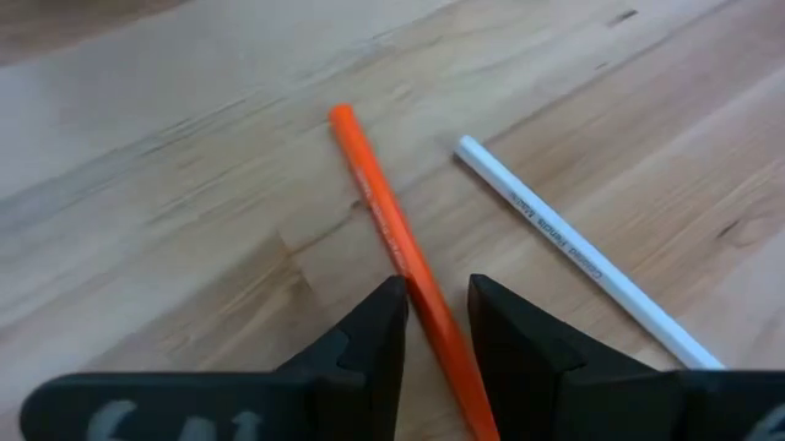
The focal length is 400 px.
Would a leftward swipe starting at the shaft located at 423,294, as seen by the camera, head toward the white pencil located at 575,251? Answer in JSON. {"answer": "no"}
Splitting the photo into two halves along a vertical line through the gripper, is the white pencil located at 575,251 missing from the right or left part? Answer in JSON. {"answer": "left"}
